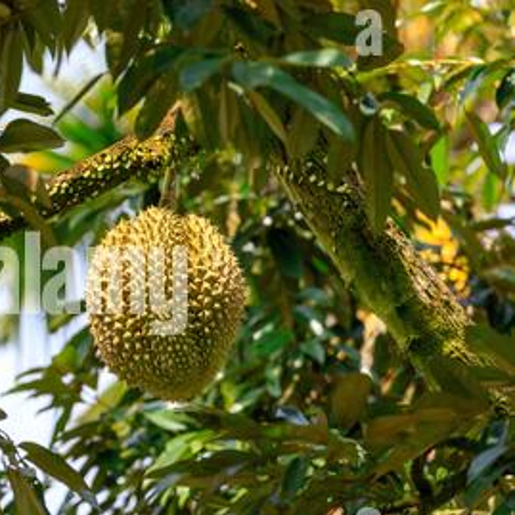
The green leaf at (295,92): how long? Answer in a sentence.
The object referred to as the green leaf at (295,92) is roughly 0.13 meters long.
The durian fruit at (169,303) is how far from the green leaf at (295,92)? Answer in a sentence.
From the green leaf at (295,92) to the durian fruit at (169,303) it is 0.88 meters.
Planning a pinch grasp on the durian fruit at (169,303): how wide is it? Answer in a sentence.
The estimated width of the durian fruit at (169,303) is 0.21 meters.
Which one is less deep in the scene, the green leaf at (295,92) or the durian fruit at (169,303)? Answer in a sentence.
In the depth comparison of the green leaf at (295,92) and the durian fruit at (169,303), the closer one is the green leaf.
